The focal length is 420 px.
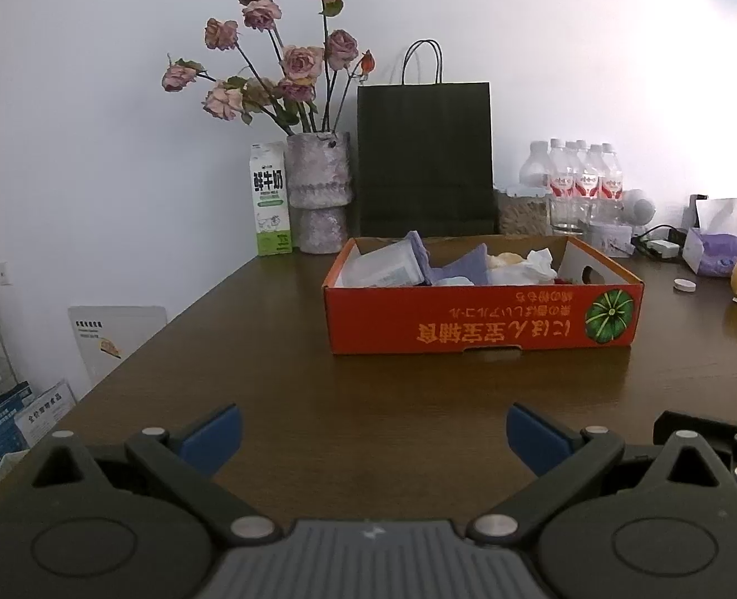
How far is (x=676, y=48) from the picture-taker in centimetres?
64.7

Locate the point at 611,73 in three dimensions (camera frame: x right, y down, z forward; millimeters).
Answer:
(540, -508, 710)

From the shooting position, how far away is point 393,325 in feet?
1.302

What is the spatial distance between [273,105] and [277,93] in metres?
0.026

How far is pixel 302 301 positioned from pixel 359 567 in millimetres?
537

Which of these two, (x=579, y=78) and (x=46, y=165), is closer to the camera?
(x=579, y=78)

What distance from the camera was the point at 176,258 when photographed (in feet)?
3.270

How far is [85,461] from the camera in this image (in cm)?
6.8

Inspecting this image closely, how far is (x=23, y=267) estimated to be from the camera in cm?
108.4

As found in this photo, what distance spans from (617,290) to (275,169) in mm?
668

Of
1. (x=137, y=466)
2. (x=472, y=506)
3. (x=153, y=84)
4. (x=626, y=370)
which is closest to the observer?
(x=137, y=466)

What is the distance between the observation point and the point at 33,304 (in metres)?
1.129

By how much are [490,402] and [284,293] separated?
14.94 inches

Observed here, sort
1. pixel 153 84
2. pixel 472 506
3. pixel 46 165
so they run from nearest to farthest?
pixel 472 506, pixel 153 84, pixel 46 165

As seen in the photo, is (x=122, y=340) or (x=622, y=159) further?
(x=122, y=340)

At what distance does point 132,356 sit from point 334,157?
514mm

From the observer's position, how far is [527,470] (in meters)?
0.249

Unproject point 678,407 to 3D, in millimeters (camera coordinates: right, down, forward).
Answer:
(270, 94, 279)

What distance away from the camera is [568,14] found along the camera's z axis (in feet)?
2.223

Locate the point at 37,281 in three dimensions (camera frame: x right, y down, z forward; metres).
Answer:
(-1.138, -0.064, 1.092)

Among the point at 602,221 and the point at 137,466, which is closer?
the point at 137,466

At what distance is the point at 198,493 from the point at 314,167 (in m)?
0.753

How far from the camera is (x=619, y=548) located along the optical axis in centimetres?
4.5
